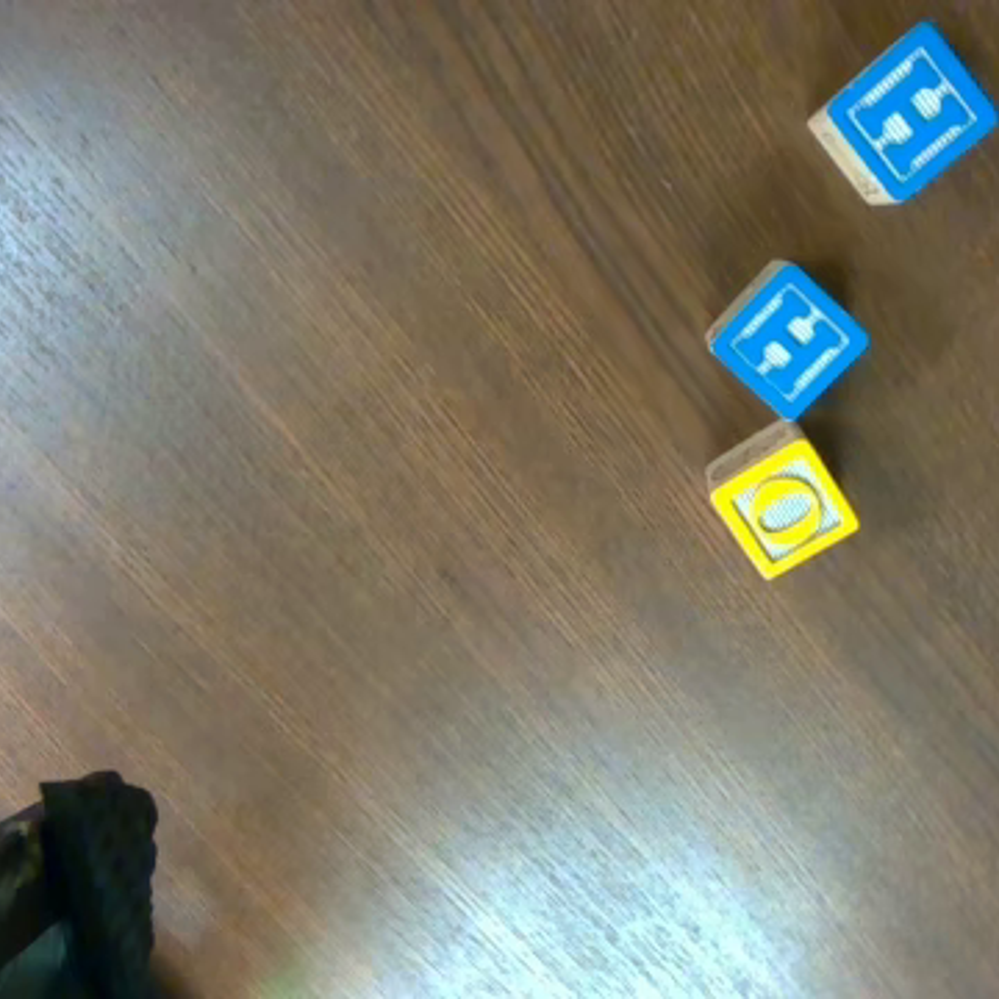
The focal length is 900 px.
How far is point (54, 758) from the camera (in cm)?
32.5
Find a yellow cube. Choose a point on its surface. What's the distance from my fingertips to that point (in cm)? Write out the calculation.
Where the fingertips would meet: at (586, 820), depth ≈ 9.5 cm
Yellow cube: at (775, 495), depth ≈ 24.5 cm
Ahead = object depth − fingertip depth = 24.5 − 9.5 = 15.0 cm
Right of the fingertips ≈ 5.0 cm
Down from the fingertips ≈ -3.5 cm
Total distance = √(ahead² + right² + down²) = √(15.0² + 5.0² + (-3.5)²) = 16.2 cm
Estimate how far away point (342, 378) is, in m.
0.278
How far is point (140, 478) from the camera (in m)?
0.292
